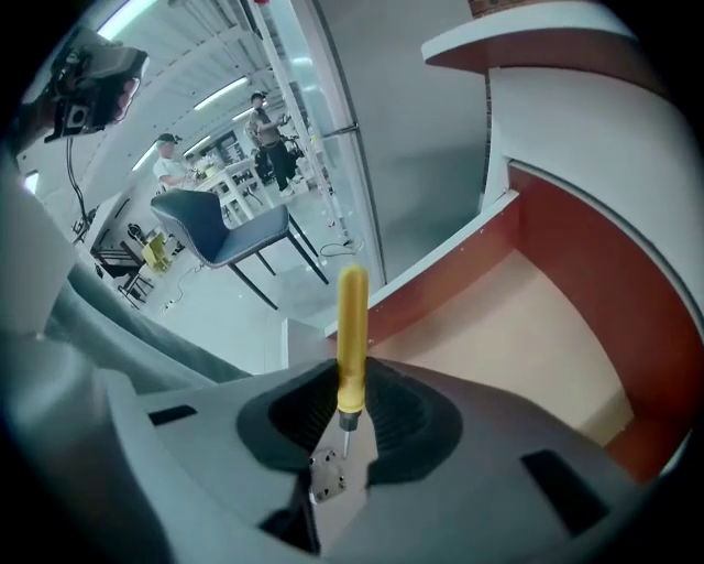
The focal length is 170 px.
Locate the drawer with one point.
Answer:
[550,321]

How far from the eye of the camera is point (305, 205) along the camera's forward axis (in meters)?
2.036

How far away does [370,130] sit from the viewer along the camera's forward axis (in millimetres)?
349

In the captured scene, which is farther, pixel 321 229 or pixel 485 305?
pixel 321 229

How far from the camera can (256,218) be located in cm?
84.3

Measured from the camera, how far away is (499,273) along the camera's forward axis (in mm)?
190

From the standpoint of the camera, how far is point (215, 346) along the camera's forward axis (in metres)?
0.956

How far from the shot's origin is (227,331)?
1.011 m

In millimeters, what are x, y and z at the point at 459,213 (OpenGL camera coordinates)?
(478, 285, -618)

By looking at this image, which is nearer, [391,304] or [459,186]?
[391,304]

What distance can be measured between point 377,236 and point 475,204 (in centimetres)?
49.9

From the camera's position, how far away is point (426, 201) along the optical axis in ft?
1.775

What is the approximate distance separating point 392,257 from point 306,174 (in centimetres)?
233.9

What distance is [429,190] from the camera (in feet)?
1.683

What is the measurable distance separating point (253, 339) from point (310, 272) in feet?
1.876

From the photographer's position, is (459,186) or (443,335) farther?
(459,186)

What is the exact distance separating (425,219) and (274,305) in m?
0.935

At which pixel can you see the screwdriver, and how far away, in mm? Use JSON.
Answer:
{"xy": [350, 329], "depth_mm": 104}

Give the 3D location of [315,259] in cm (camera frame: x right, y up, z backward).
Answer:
(-24.6, 14.3, -120.3)
